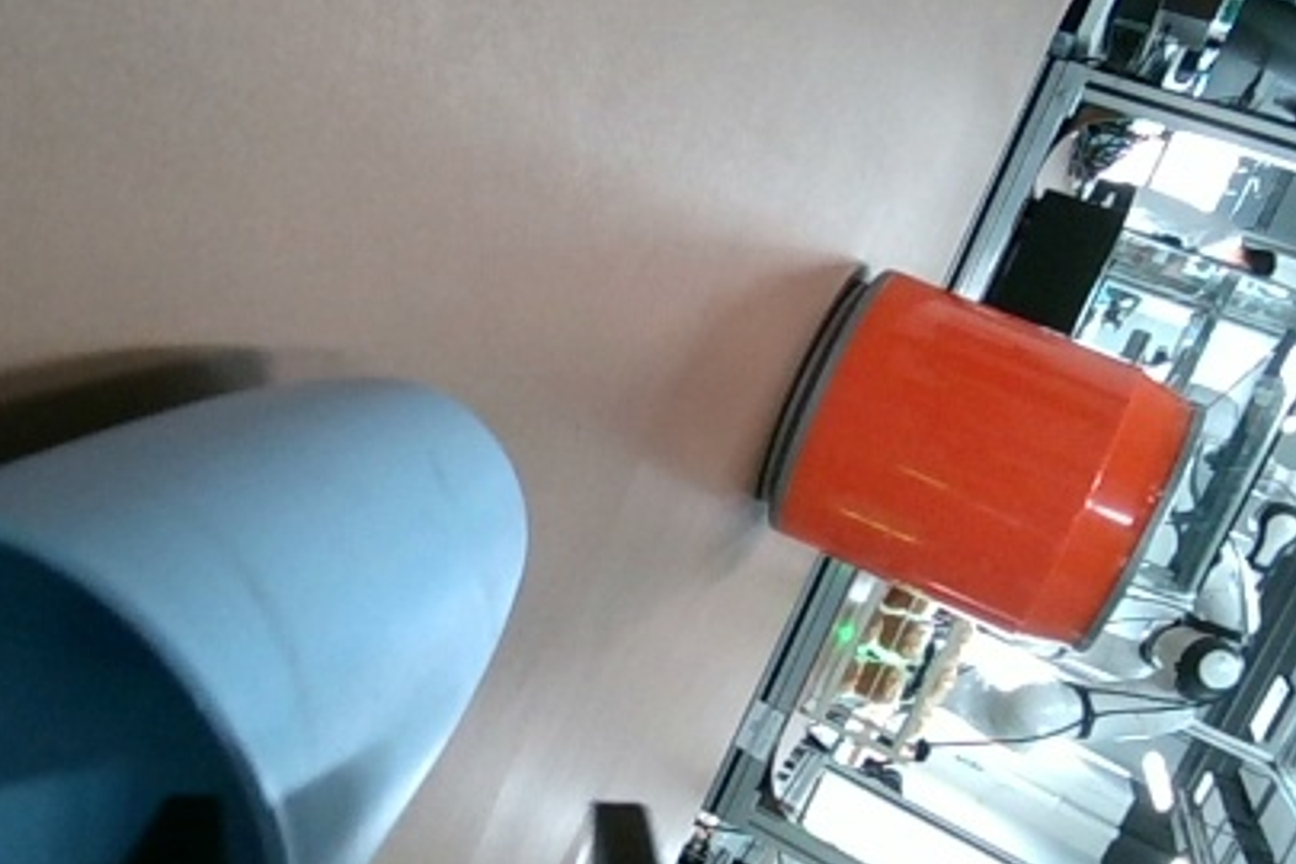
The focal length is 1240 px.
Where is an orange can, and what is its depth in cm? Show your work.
Position in the image: (990, 462)
Opposite edges: (918, 586), (1032, 325)
Size in pixels = sqrt((1032 - 918)^2 + (586 - 325)^2) = 285 px
True size: about 16.6 cm
Distance = focal length * true size / size in pixels = 1240 * 16.6 / 285 = 72.2 cm
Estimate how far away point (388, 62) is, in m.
0.223
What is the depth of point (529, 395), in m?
0.357
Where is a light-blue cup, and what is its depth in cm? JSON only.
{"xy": [241, 596], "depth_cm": 14.7}
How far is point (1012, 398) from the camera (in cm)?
68.8
